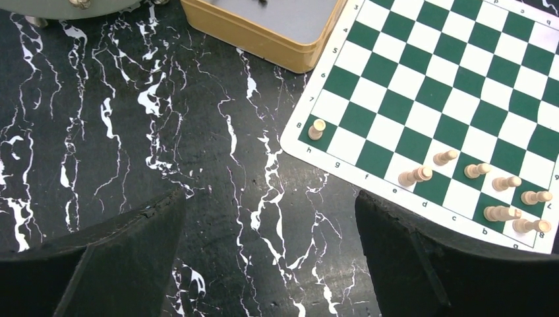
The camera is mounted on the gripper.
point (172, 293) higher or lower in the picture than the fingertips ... Lower.
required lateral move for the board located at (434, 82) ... Right.
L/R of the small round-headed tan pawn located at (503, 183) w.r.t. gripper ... Right.
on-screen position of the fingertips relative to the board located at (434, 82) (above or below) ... Below.
